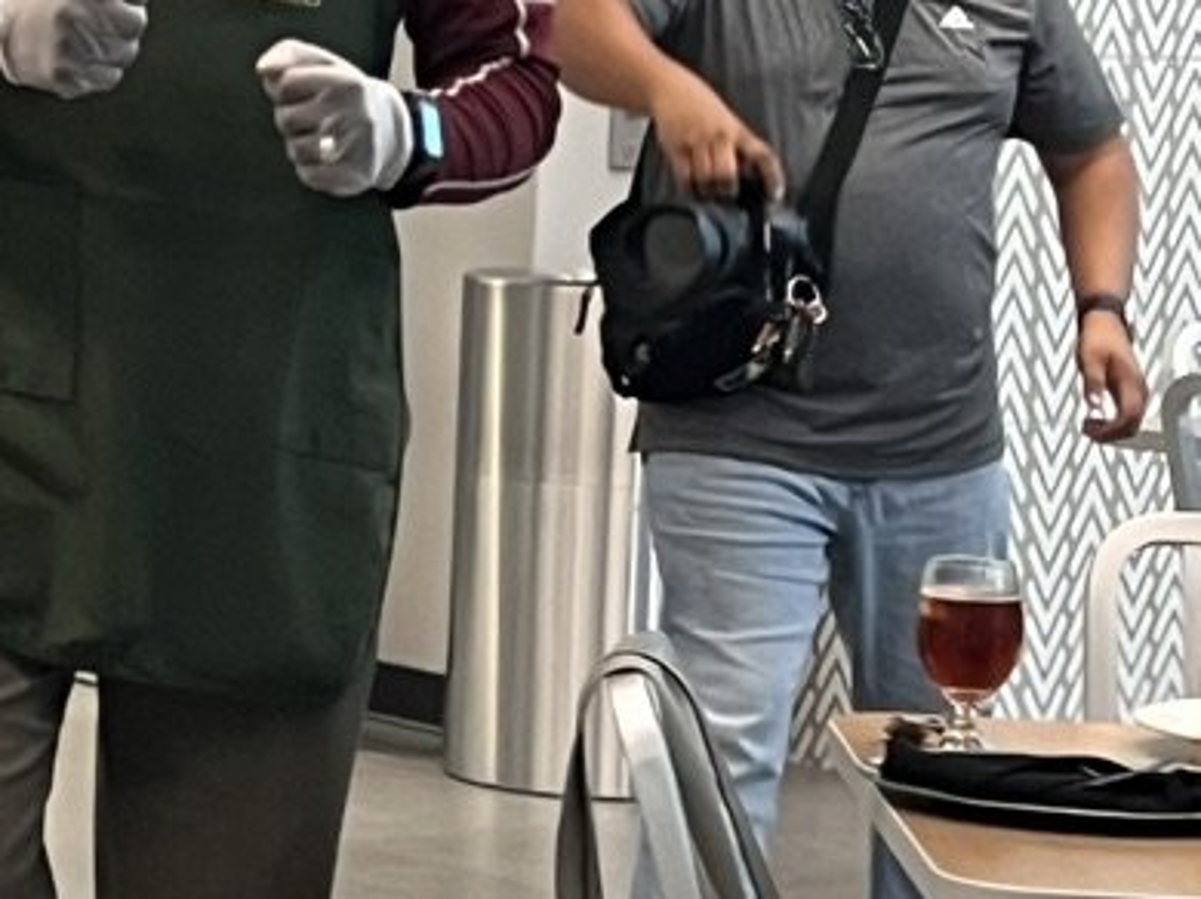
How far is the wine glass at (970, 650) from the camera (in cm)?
370.7
